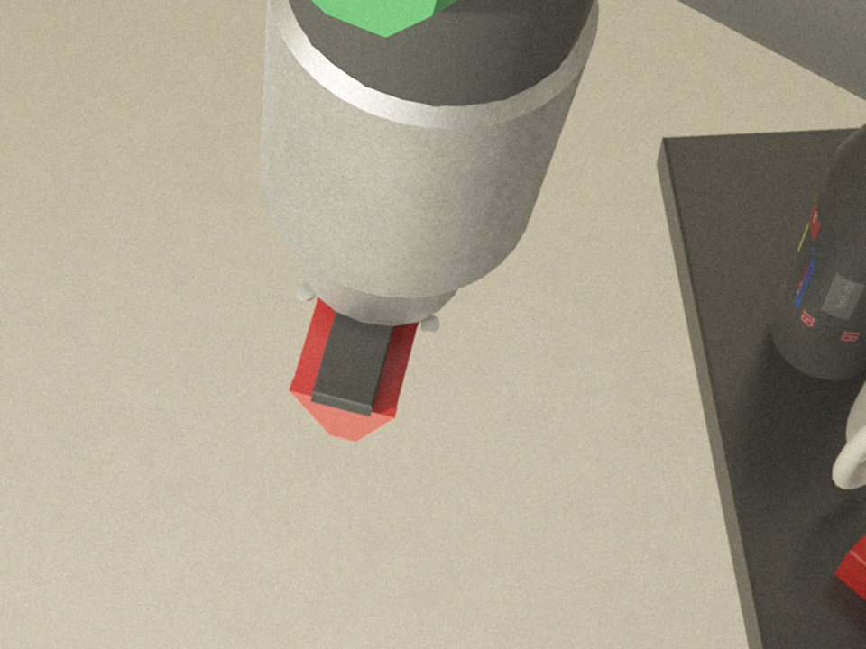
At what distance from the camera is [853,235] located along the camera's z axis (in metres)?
0.675

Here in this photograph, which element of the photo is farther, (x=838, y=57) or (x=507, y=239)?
(x=507, y=239)

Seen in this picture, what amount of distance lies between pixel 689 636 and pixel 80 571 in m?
0.699

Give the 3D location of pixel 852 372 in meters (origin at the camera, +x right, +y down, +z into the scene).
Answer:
(0.223, 0.026, 0.771)

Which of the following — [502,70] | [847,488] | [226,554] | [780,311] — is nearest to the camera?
[502,70]

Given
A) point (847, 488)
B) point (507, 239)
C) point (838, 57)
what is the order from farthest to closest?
point (847, 488) → point (507, 239) → point (838, 57)

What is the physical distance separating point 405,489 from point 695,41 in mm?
833

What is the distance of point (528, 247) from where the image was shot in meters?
1.919

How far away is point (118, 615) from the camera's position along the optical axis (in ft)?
5.396

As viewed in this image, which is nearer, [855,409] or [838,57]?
[838,57]

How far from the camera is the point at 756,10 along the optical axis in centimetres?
16.8

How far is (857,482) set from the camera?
2.319 ft

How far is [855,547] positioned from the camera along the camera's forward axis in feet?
2.271

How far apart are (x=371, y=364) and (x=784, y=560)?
1.381 ft

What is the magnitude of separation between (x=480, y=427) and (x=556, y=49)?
4.984 feet

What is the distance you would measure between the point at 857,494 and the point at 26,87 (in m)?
1.595

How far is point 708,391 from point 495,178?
0.513m

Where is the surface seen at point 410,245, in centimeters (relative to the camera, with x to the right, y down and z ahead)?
(-0.5, -1.7, 30.8)

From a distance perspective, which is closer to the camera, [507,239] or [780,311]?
[507,239]

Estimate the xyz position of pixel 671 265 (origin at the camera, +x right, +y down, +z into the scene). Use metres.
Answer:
(0.313, -0.078, 1.906)

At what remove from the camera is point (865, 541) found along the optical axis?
0.694 m

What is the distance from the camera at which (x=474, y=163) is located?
282 millimetres

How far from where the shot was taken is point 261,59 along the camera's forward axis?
2.091 m
